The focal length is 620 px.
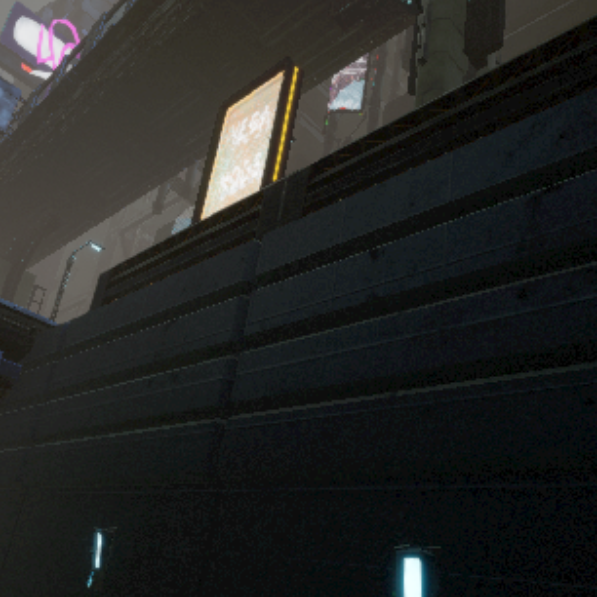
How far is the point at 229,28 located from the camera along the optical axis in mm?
20261

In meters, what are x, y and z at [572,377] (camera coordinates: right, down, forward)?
(2.17, 0.65, 5.05)

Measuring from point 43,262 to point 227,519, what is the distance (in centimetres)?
6841

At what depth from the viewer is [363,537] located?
5.91m

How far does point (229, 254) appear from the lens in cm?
961

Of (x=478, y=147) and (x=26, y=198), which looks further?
(x=26, y=198)

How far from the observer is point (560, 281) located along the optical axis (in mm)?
5519

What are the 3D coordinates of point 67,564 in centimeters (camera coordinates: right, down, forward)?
(-372, 429, 943)

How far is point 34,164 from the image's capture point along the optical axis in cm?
2776

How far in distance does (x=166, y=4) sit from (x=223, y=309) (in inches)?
585

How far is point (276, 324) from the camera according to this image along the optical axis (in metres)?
8.02

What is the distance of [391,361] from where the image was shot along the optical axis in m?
6.41

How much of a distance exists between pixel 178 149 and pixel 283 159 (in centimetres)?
1319

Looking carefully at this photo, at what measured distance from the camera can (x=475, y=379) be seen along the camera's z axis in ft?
19.3

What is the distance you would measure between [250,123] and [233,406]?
1877 cm

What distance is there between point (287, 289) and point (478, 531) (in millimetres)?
4017

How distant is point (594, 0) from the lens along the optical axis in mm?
21940

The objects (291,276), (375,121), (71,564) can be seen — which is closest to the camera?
(291,276)

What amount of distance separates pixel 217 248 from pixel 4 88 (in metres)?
23.1

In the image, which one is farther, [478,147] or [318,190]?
[318,190]

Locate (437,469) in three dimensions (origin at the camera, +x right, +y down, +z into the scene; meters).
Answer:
(1.25, 1.55, 5.54)

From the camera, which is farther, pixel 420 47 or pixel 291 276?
pixel 420 47

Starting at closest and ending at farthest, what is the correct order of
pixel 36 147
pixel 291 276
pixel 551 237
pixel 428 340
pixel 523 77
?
pixel 551 237 < pixel 428 340 < pixel 523 77 < pixel 291 276 < pixel 36 147
